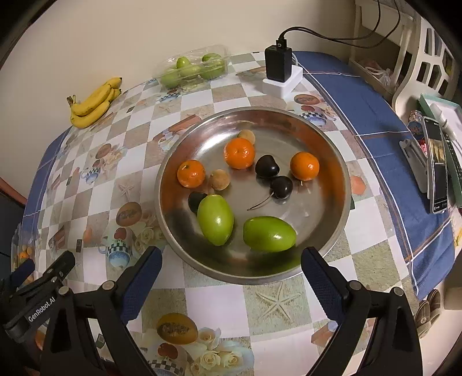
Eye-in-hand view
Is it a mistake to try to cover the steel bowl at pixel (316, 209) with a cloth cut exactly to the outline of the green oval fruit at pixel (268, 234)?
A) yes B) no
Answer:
A) yes
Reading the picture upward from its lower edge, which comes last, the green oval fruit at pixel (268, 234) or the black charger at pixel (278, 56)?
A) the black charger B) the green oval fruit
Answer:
A) the black charger
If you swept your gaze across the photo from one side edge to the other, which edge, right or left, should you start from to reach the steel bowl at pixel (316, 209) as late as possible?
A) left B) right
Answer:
A) left
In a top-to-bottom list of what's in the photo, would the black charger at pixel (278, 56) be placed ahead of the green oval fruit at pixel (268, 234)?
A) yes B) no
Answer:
A) yes
